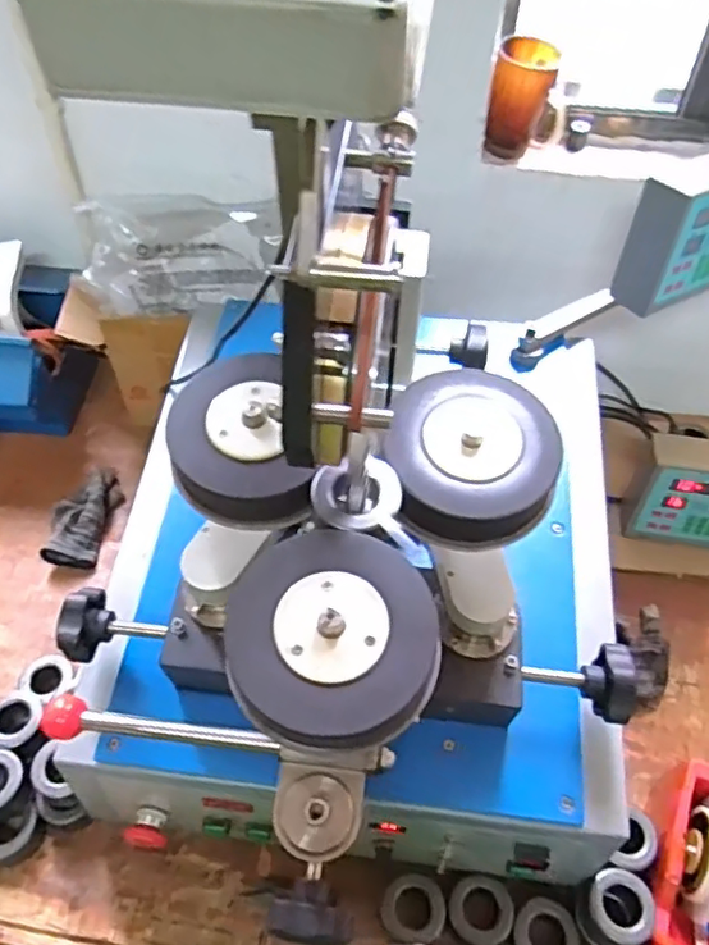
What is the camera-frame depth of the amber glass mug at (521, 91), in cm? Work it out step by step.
Opposite edges: (534, 37), (502, 163)
True span across the line of sight ~ 16.1 cm
Span in pixels = sqrt((534 - 502)**2 + (163 - 37)**2) = 130 px
Focal length ~ 720 px
Depth = focal length * true span / span in pixels = 720 * 16.1 / 130 = 89.2 cm
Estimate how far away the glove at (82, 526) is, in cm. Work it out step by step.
Opposite edges: (105, 468), (61, 567)
True span across the line of sight ~ 15.0 cm
Span in pixels = sqrt((105 - 61)**2 + (567 - 468)**2) = 108 px
Depth = focal length * true span / span in pixels = 720 * 15.0 / 108 = 100.0 cm
